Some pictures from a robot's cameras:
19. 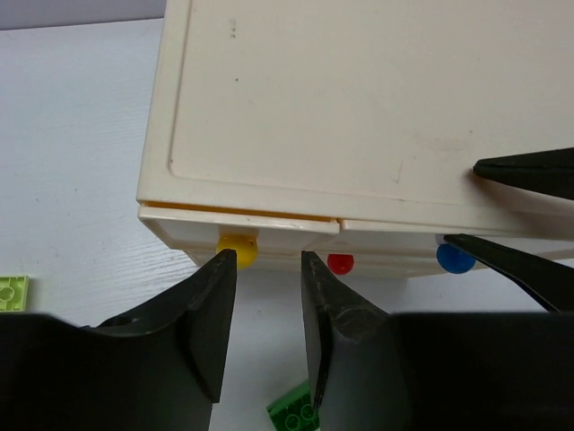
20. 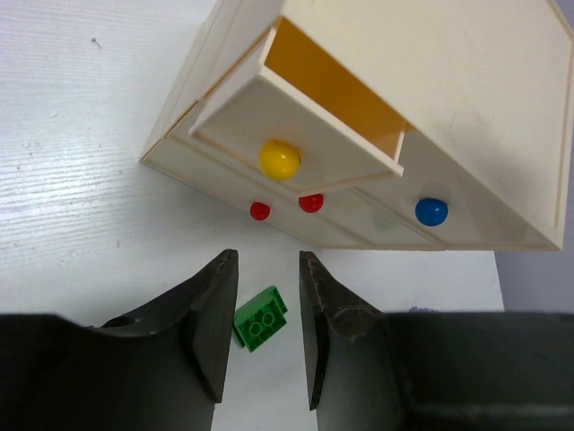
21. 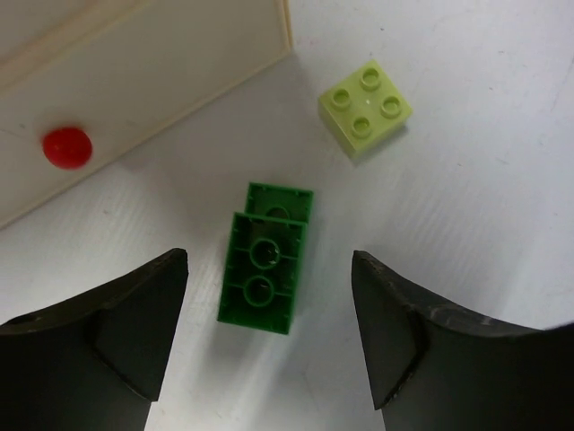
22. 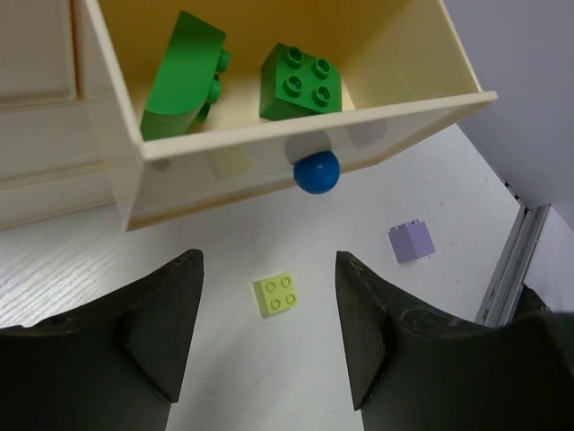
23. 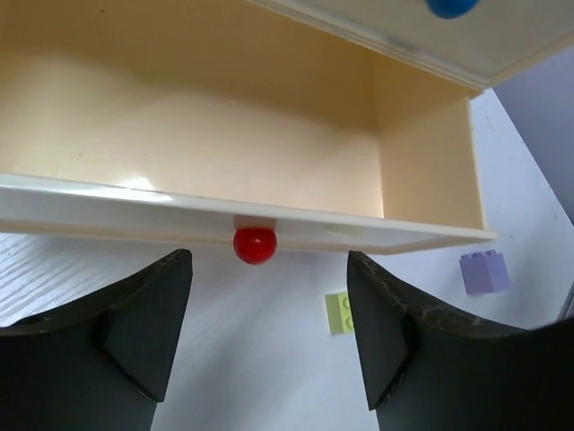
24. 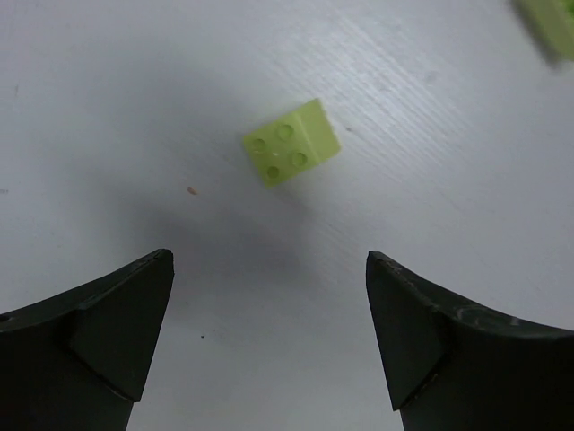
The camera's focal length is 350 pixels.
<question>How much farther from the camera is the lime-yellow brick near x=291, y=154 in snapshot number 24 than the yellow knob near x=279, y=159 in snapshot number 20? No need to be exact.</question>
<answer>31 mm</answer>
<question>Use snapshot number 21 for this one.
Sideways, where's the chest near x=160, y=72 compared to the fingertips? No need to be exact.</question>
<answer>left by 46 mm</answer>
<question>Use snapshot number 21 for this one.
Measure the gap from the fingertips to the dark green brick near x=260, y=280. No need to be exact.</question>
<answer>around 11 mm</answer>
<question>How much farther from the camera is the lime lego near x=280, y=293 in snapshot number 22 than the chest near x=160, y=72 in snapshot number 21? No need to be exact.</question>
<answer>173 mm</answer>
